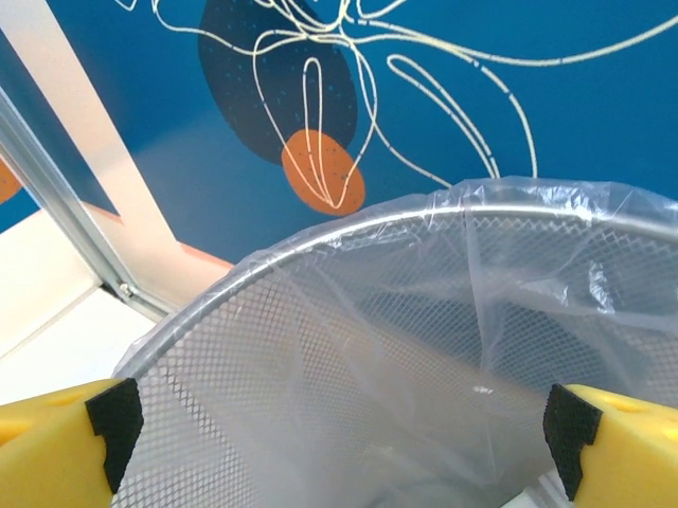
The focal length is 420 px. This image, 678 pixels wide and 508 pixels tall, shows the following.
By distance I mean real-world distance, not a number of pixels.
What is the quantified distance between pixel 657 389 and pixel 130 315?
564 mm

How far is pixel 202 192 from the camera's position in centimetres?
34.8

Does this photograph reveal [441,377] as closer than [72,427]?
No

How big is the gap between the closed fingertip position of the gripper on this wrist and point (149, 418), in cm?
8.3

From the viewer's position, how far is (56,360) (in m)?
0.521

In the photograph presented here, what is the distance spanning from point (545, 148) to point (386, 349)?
0.405ft

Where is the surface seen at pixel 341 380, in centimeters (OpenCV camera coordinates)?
(0.3, 6.7, 22.2)

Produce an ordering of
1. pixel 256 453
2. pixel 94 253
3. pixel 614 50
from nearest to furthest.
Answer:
pixel 614 50 < pixel 256 453 < pixel 94 253

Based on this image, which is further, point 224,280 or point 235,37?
point 235,37

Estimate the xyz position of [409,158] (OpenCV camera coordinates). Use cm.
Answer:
(3.6, -4.7, 20.6)

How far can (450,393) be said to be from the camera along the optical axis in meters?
0.252

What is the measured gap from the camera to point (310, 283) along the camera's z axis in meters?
0.182

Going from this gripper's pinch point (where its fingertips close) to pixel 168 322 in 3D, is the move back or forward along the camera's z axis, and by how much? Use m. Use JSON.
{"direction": "forward", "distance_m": 0.058}

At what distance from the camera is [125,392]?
0.089 metres

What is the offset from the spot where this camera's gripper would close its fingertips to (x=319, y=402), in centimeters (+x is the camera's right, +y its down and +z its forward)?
(-1.1, 4.5, 12.6)

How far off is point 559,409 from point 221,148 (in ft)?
0.860

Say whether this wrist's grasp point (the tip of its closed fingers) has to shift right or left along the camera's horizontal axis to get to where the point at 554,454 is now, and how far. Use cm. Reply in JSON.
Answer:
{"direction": "right", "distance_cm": 4.8}

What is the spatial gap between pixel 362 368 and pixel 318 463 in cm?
6.5

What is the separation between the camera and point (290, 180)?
0.271m

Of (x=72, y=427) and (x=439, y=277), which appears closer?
(x=72, y=427)

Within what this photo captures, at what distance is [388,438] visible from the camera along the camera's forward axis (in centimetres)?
27.3

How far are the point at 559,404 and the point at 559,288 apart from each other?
0.348 feet

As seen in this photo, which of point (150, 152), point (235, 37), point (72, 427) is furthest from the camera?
point (150, 152)

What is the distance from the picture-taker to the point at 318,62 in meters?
0.200

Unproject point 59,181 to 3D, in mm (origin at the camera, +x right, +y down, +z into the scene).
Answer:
(-357, -94, 531)

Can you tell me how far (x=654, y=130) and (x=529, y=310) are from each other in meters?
0.091

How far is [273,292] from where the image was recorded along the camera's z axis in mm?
175
